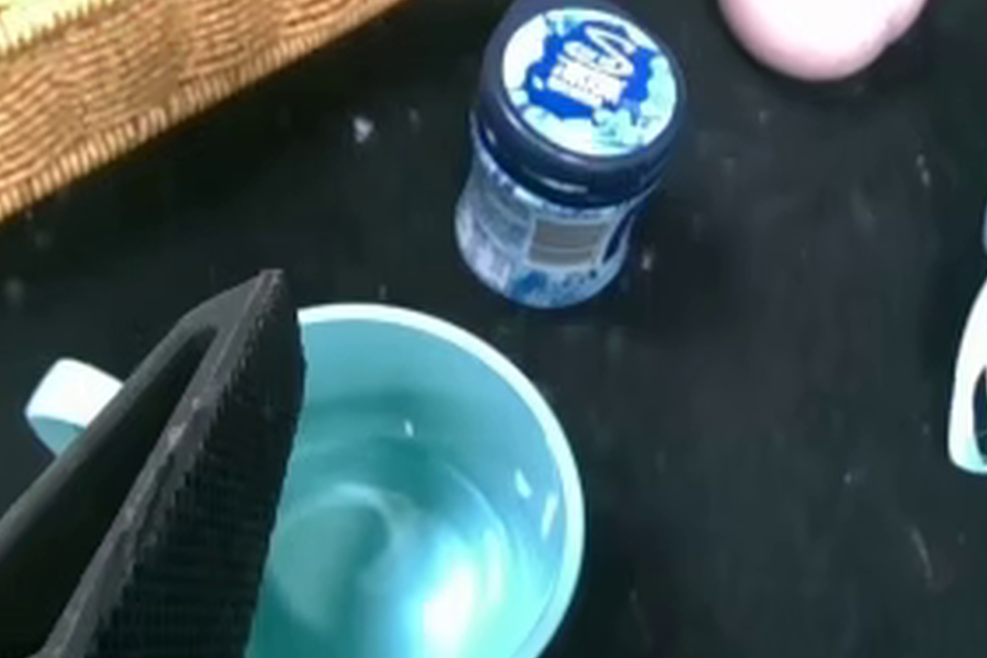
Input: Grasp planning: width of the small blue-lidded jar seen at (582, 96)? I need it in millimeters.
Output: Around 44 mm, I'd say.
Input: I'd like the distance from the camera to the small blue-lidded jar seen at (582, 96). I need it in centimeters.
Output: The camera is 25.6 cm from the small blue-lidded jar seen at (582, 96).
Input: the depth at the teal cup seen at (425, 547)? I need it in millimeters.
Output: Looks like 283 mm.
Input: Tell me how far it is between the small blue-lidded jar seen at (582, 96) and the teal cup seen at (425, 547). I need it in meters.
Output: Somewhere around 0.118 m.
